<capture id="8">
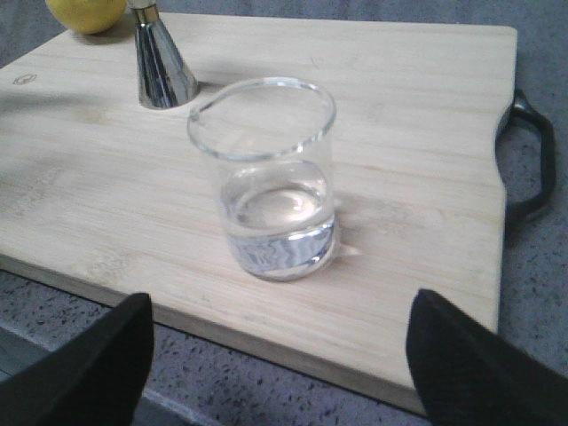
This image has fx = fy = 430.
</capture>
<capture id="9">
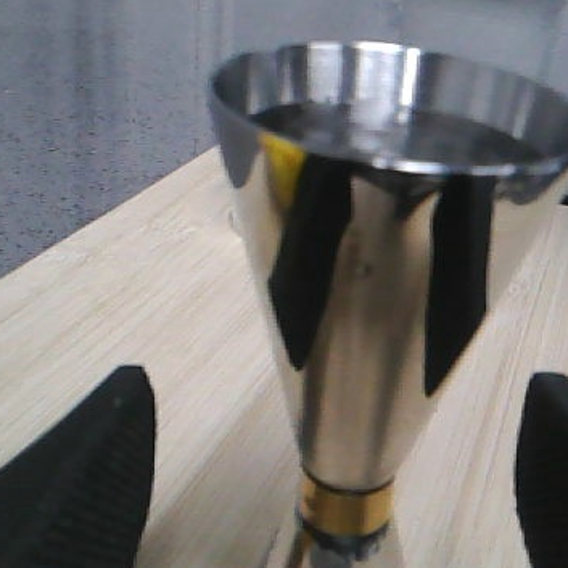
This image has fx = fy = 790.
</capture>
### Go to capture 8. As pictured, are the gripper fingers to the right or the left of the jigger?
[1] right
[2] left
[1]

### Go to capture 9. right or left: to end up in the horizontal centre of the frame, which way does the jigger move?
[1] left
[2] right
[1]

